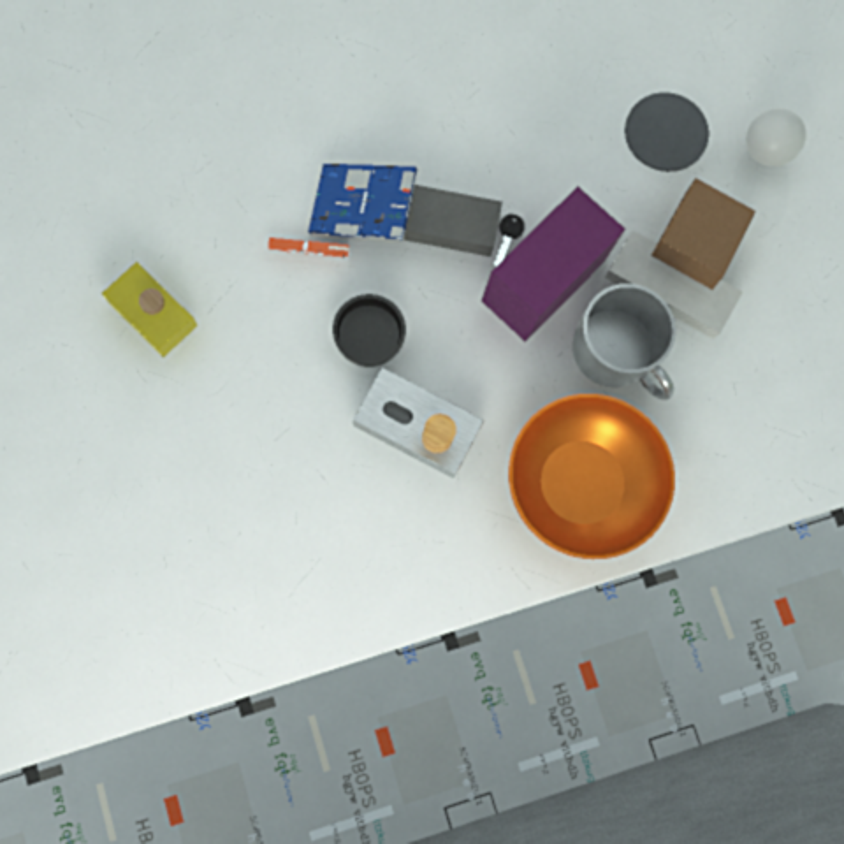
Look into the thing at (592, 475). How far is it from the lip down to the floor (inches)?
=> ~1.6 in
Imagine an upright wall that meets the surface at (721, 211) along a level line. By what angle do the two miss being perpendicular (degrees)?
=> ~16 deg
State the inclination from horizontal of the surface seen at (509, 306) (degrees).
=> ~90 deg
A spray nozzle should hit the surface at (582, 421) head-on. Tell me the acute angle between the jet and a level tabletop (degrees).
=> ~50 deg
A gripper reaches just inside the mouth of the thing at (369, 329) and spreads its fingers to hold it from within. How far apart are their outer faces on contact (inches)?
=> ~2.4 in
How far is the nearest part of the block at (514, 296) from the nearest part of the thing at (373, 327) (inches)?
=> ~3.1 in
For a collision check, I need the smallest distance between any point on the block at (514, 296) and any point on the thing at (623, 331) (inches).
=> ~0.9 in
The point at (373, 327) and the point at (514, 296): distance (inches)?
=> ~5.8 in
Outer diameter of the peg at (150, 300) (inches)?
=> ~0.9 in
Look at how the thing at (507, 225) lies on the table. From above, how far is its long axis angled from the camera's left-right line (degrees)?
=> ~60 deg
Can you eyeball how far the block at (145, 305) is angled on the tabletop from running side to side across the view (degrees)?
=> ~44 deg
